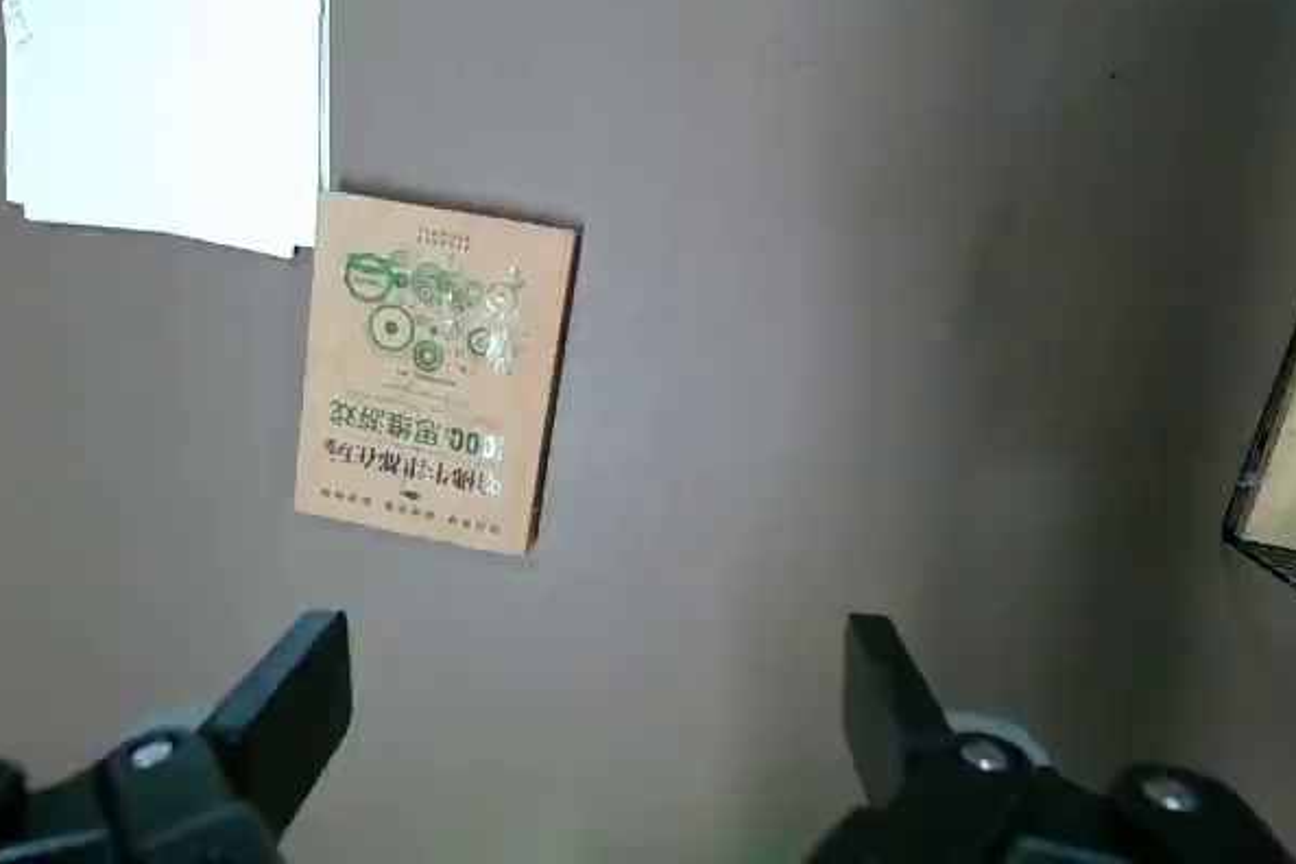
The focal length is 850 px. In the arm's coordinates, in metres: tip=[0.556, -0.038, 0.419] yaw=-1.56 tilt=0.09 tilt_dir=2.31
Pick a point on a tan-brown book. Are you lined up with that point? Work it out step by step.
Tan-brown book: at (437, 306)
Spot straight below the gripper: (685, 314)
Gap right in the picture ≈ -0.166 m
Gap up in the picture ≈ 0.006 m
Picture right, in the arm's axes = (cos(yaw), sin(yaw)) = (cos(-1.56), sin(-1.56)) = (0.011, -1.000)
Picture up, in the arm's axes = (-sin(yaw), cos(yaw)) = (1.000, 0.011)
Move = gap right * picture right + gap up * picture up = -0.166 * (0.011, -1.000) + 0.006 * (1.000, 0.011) = (0.004, 0.166) m
Target = tip + move = (0.556, -0.038) + (0.004, 0.166) = (0.560, 0.128) m
Distance to move = sqrt(0.004^2 + 0.166^2) = 0.166 m
Lined up (within 0.02 m)? 0.166 >= 0.02, so no
